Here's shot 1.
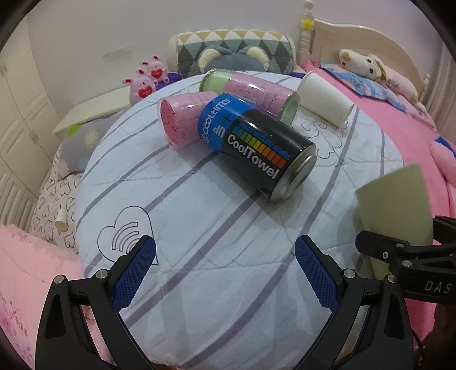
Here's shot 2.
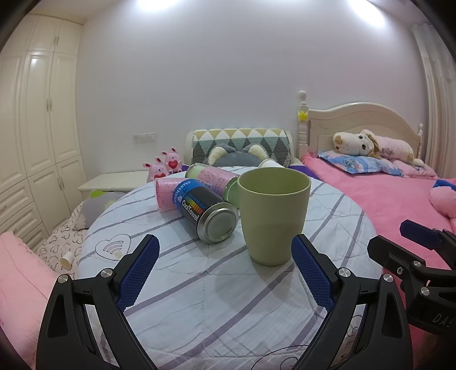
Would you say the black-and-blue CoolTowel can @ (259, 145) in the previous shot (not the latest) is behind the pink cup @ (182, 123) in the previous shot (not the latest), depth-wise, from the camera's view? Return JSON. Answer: {"estimate": false}
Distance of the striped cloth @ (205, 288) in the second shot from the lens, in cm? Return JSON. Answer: {"estimate_cm": 16.2}
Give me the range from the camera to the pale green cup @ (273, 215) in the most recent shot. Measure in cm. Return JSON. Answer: {"estimate_cm": 15.2}
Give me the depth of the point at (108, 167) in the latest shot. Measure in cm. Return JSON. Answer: {"estimate_cm": 149.3}
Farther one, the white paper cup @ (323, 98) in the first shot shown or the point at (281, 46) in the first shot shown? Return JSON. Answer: {"estimate": "point at (281, 46) in the first shot shown"}
